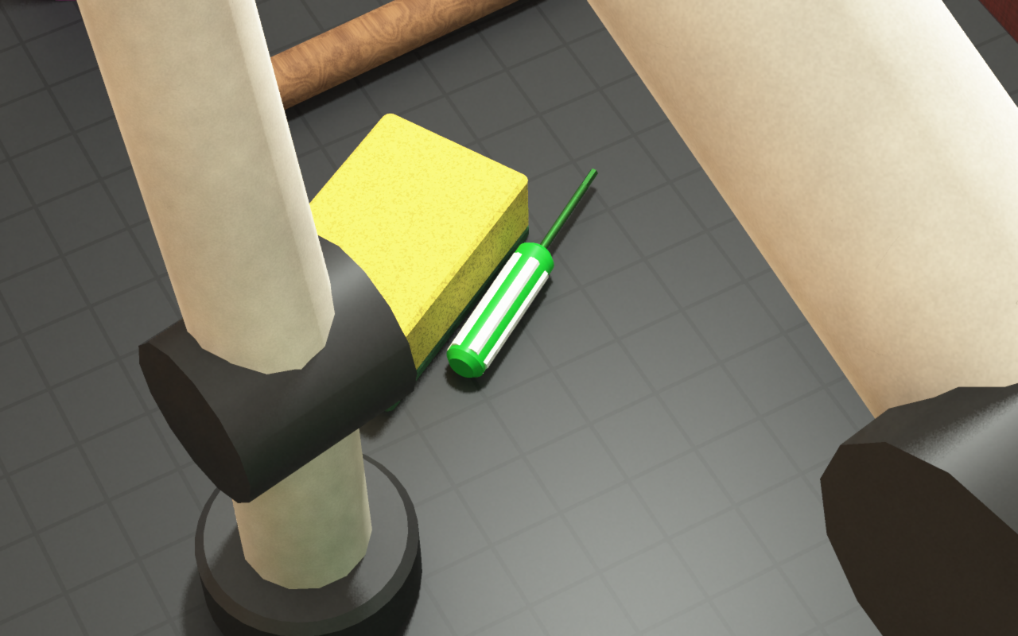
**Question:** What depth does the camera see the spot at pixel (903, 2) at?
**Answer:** 0.415 m

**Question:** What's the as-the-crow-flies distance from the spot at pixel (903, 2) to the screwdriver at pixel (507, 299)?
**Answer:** 0.623 m

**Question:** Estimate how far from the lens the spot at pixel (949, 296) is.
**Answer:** 0.405 m

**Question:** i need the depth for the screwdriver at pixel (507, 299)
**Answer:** 1.033 m

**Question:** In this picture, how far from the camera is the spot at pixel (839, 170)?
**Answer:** 0.409 m

